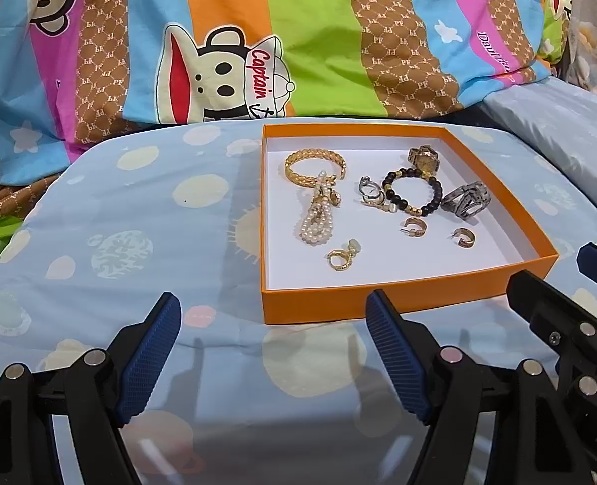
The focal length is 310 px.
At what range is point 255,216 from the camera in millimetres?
235

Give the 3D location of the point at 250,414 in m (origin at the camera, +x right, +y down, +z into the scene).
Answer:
(-0.021, 0.085, 0.132)

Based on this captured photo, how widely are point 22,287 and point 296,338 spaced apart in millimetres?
212

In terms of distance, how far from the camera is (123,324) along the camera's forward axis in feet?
0.530

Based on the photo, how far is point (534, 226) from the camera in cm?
18.6

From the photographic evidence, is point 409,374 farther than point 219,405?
No

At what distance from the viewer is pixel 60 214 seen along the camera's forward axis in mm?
232

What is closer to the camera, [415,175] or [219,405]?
[219,405]

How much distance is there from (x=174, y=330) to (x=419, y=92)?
0.487m

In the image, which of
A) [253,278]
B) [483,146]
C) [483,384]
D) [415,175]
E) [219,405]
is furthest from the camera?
[483,146]

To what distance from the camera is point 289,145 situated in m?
0.306

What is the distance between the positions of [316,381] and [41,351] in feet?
0.560

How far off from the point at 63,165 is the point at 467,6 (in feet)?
2.867

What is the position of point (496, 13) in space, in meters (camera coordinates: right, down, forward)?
(0.501, -0.522, 0.470)

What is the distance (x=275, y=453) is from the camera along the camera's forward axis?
119 millimetres

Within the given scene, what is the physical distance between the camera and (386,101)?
45.3 centimetres

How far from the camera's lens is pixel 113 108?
37.6 centimetres

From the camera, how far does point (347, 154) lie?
30.8 cm

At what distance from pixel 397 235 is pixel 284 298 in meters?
0.110

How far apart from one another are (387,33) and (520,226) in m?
0.398

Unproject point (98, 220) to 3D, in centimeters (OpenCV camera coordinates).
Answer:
(-17.3, -1.6, 22.8)

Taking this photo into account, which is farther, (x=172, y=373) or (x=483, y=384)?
(x=172, y=373)

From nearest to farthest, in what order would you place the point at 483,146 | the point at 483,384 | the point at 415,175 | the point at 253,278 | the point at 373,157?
the point at 483,384 → the point at 253,278 → the point at 415,175 → the point at 373,157 → the point at 483,146
